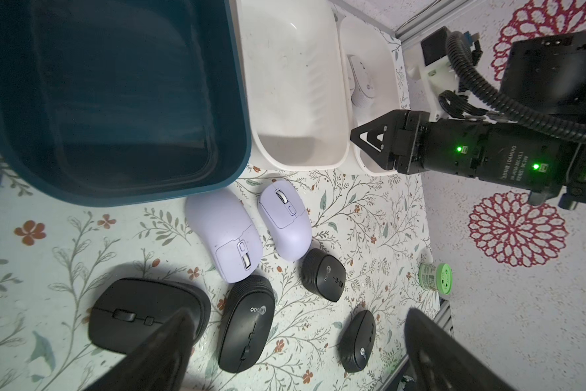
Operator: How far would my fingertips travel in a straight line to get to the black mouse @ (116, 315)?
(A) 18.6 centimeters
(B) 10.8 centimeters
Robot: A
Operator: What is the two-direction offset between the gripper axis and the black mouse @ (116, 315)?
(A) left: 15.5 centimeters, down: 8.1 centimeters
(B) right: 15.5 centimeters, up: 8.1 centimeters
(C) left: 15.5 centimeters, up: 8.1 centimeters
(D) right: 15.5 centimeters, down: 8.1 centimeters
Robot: A
